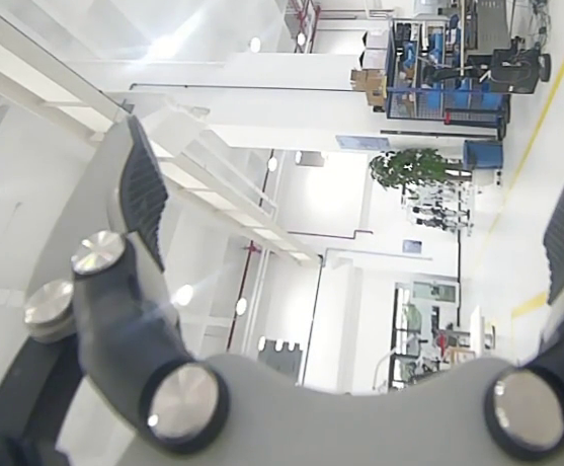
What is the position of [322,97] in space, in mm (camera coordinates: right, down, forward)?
(612, -2023, 6597)

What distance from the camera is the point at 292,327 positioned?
1198.4cm

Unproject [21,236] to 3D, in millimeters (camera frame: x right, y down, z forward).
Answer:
(-4184, -141, 8686)

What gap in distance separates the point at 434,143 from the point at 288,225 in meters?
5.83

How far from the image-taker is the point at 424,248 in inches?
418.56

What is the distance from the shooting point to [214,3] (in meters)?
9.50

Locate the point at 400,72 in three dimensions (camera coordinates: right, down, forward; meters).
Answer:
(1.589, -2.117, 5.641)

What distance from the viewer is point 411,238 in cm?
1073.3

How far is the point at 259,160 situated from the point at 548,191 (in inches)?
321.88

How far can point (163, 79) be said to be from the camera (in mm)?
7538

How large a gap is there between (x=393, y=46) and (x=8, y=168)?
20.680ft

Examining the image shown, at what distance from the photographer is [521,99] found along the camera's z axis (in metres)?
4.51

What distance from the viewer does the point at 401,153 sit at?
6.72 metres

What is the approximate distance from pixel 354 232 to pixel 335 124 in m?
5.06

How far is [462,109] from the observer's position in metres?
5.57

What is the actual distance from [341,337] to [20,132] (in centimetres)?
781.8

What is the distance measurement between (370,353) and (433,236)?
2940 millimetres

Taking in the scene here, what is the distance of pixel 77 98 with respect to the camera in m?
6.84
